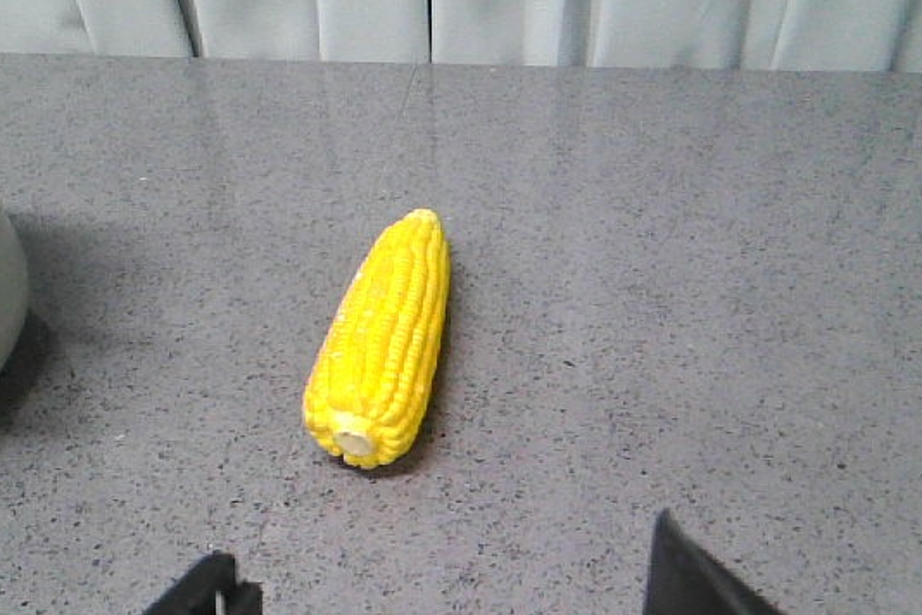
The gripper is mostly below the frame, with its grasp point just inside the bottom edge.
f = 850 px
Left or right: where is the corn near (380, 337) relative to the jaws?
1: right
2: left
2
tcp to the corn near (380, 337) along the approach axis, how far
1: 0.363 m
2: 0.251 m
2
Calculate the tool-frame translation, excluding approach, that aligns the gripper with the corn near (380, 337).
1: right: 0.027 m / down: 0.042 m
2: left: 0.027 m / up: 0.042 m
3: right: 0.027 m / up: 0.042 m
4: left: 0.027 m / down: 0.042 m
4
